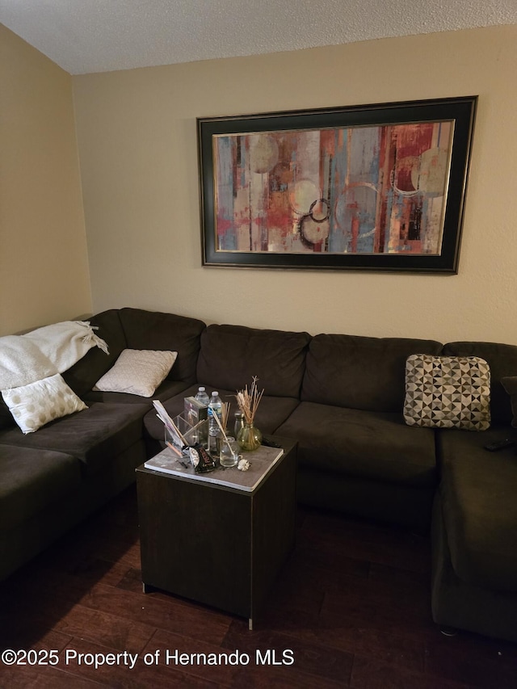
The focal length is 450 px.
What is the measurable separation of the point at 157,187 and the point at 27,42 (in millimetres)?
1092

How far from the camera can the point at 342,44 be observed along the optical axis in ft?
8.29

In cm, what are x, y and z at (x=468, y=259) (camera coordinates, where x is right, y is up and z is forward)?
(121, 49, 258)

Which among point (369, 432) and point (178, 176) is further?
point (178, 176)

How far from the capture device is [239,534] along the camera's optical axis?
1.56 m

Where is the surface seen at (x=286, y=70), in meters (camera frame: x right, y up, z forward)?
(0.17, 1.64, 2.66)

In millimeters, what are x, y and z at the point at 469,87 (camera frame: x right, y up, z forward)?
(1130, 1374, 2383)

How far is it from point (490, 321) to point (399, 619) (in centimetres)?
172

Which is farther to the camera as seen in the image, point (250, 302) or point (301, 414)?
point (250, 302)

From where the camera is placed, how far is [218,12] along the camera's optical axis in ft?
7.72

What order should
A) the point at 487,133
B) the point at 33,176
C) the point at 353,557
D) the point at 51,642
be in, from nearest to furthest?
the point at 51,642
the point at 353,557
the point at 487,133
the point at 33,176

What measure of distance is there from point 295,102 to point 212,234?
958 millimetres

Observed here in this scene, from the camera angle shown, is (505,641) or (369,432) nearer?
(505,641)

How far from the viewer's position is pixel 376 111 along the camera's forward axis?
2.54m

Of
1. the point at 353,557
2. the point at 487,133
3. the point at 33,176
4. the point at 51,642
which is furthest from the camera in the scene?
the point at 33,176

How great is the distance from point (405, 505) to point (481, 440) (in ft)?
1.57

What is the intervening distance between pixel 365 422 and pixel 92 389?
5.47ft

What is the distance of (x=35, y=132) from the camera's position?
9.36 ft

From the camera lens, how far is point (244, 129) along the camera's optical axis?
9.18 ft

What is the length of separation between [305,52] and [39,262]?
6.94 feet

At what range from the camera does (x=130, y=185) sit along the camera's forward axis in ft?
10.4

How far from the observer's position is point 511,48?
229 centimetres

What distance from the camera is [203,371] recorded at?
2.94m
